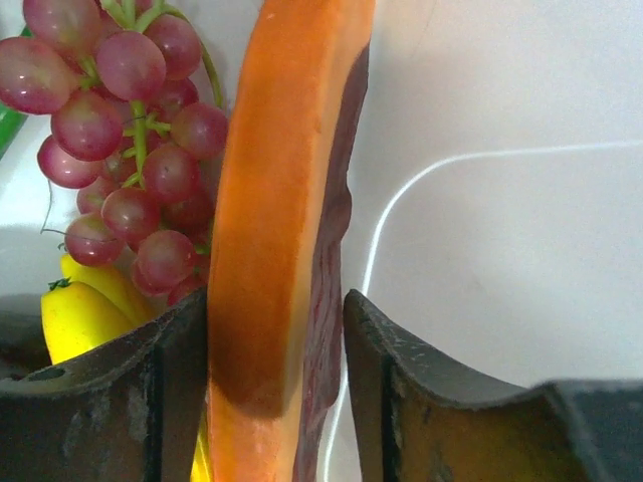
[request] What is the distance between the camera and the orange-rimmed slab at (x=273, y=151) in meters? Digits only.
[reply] 0.111
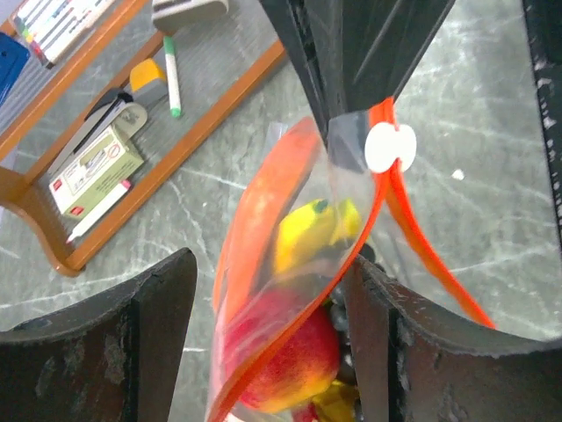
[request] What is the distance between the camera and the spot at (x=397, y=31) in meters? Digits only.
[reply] 0.137
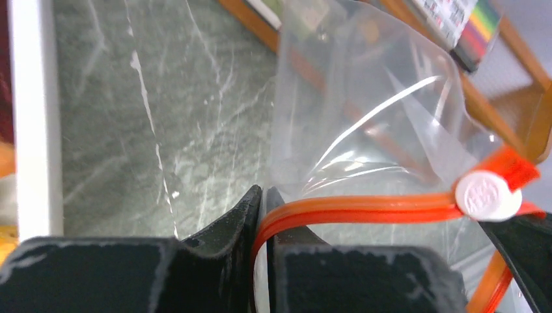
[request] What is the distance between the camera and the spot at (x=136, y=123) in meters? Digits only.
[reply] 0.329
